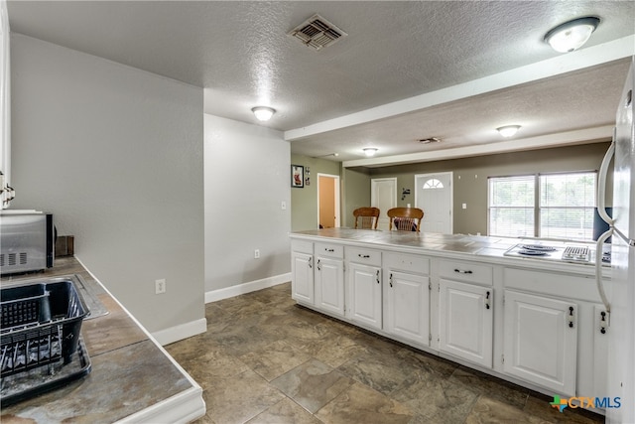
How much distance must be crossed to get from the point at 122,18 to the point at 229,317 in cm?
275

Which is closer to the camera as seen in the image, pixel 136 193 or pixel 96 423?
pixel 96 423

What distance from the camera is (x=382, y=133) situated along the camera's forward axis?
448 cm

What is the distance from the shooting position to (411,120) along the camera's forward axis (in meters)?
3.79

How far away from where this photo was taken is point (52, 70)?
2016 mm

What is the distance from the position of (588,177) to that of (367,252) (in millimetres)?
4934

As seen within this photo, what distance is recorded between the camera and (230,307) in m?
3.47

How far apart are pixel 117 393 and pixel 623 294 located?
1542 millimetres

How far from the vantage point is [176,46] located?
6.71 feet

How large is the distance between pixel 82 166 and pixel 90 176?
8cm

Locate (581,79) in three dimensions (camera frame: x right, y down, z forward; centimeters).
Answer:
(232, -116, 252)

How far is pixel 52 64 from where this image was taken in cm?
202

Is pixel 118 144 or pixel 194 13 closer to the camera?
pixel 194 13

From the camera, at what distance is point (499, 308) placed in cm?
196

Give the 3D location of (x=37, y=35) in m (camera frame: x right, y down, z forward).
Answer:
(-1.86, -1.17, 1.91)

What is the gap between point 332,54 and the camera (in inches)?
85.4

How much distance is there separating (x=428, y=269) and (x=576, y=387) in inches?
41.7

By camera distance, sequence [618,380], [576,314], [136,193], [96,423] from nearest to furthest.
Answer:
[96,423] → [618,380] → [576,314] → [136,193]

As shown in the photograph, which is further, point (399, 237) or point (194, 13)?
point (399, 237)

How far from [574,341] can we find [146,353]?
2.22 m

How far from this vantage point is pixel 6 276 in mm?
1515

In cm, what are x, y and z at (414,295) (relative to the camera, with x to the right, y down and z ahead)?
(80, 69, 238)

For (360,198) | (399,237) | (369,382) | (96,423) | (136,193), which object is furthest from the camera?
(360,198)
